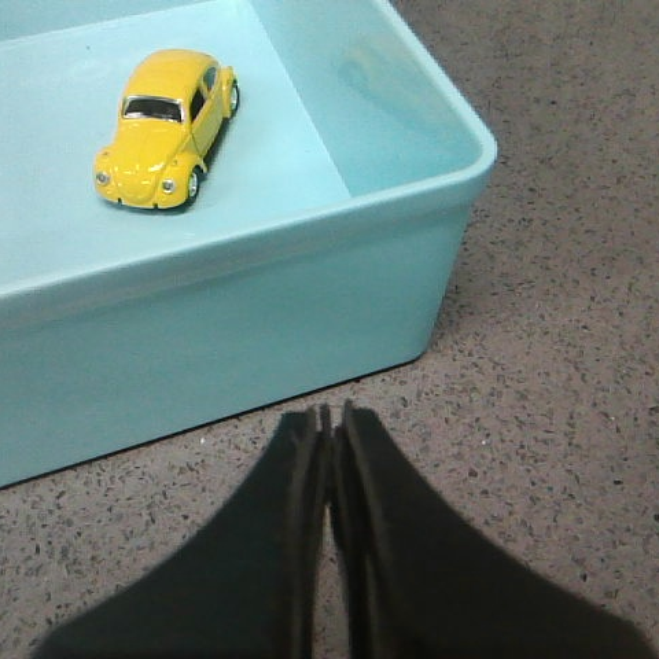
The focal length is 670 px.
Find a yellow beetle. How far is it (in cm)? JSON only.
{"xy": [179, 96], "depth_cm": 31.4}
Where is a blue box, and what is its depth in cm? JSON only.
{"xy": [69, 328], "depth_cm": 17.9}
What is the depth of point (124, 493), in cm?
23.7
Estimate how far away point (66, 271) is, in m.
0.165
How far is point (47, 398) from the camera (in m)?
0.201
